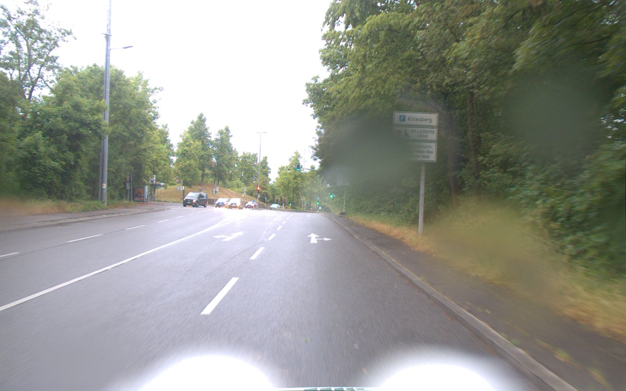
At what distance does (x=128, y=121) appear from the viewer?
4300cm

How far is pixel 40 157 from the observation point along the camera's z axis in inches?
1217

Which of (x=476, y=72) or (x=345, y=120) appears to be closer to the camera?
(x=476, y=72)

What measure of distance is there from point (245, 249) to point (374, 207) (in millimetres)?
19215

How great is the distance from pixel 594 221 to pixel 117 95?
4080 centimetres

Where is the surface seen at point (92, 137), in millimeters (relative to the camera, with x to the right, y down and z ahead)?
(-15657, -3667, 36509)

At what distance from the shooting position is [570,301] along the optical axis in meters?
6.56

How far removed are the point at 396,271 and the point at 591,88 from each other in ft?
21.9

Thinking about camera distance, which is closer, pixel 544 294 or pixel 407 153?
pixel 544 294

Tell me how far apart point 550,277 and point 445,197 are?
13.8 metres

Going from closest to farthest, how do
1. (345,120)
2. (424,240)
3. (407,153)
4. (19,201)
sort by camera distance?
(424,240), (407,153), (345,120), (19,201)

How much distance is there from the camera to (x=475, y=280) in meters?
9.17

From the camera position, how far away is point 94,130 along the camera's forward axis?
34.4m

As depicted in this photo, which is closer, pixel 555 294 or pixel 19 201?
pixel 555 294

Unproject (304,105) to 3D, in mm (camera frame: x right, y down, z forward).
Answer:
(-627, -3674, 23352)

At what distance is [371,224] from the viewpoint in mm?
26314

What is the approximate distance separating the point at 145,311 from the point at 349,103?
1308cm

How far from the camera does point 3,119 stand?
2679 cm

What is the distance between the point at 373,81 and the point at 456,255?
23.2 feet

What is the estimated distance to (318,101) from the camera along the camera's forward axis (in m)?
23.1

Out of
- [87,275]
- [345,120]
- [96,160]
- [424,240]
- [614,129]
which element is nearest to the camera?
[614,129]

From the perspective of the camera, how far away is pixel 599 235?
364 inches

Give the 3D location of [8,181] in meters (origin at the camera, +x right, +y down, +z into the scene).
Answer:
(-17.69, -0.57, 30.05)
